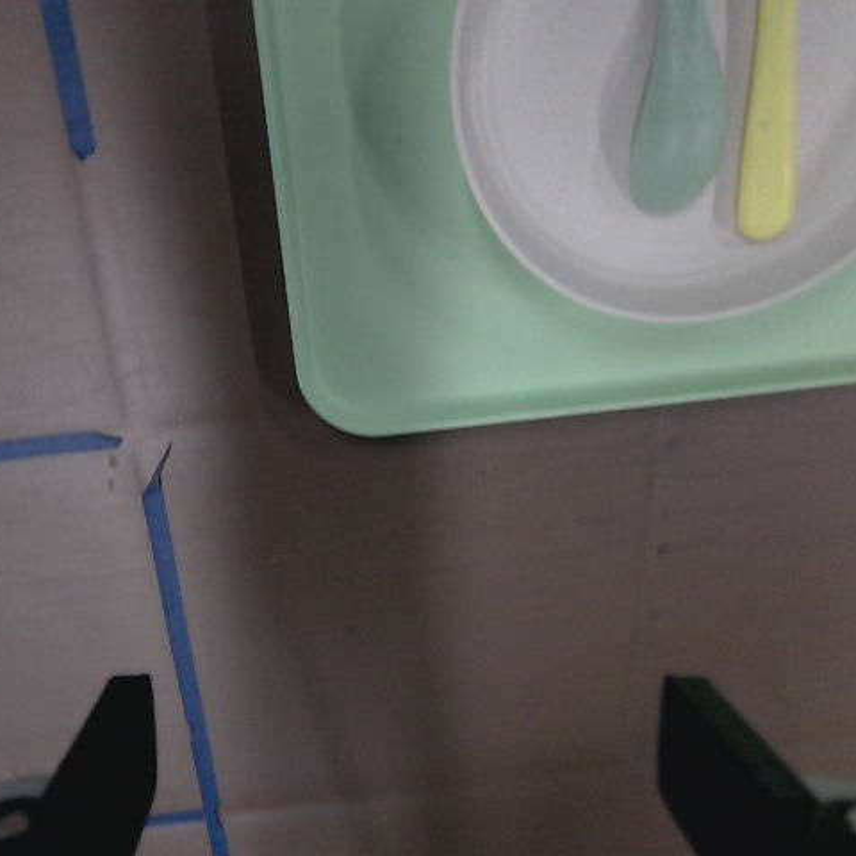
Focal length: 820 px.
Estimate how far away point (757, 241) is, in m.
0.329
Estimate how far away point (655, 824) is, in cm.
46.5
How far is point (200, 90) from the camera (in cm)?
31.5
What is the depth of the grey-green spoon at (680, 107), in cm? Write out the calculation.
Physical span ≈ 3.1 cm
Edges: (642, 100), (723, 115)
Span in the image = √((723 − 642)² + (115 − 100)²) = 82 px
Depth = focal length × physical span ÷ span in the image = 820 × 3.1 ÷ 82 = 31.0 cm
